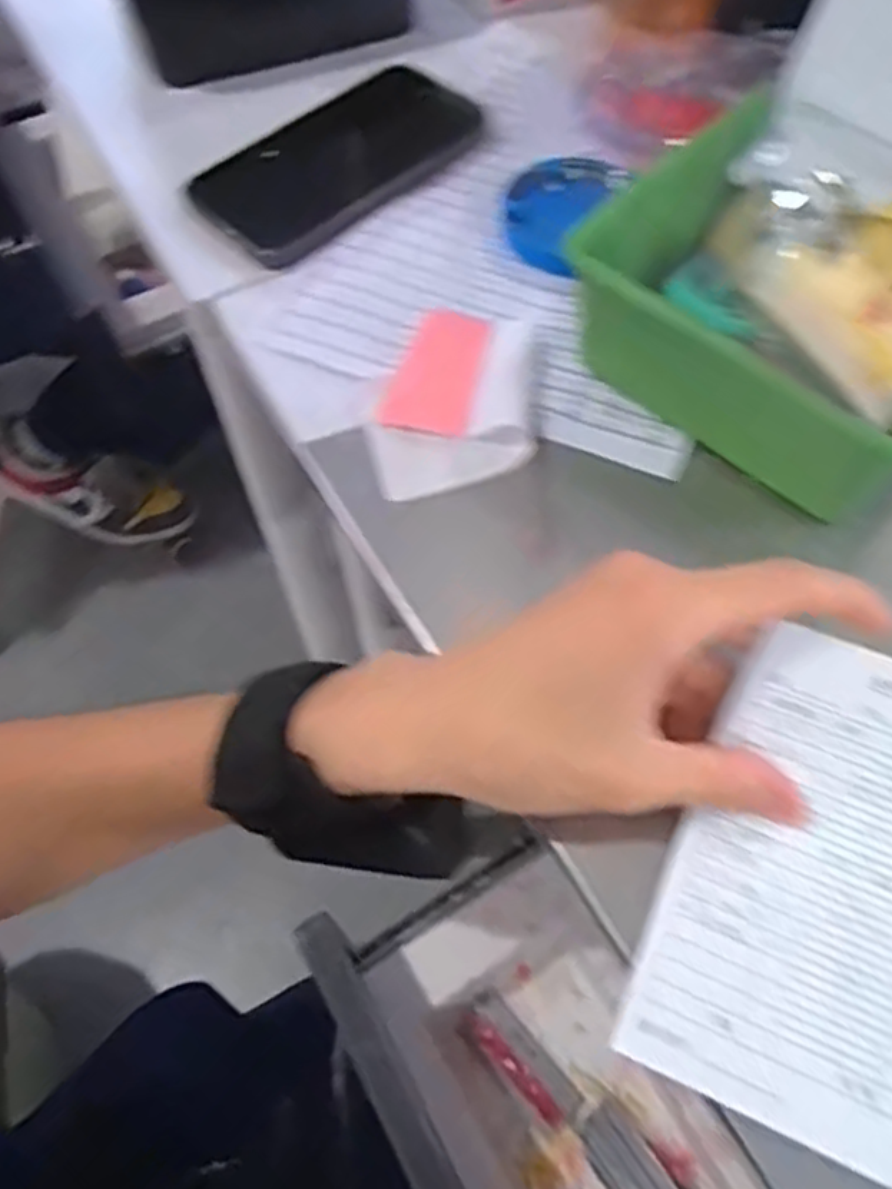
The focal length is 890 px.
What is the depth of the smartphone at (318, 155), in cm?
47.6
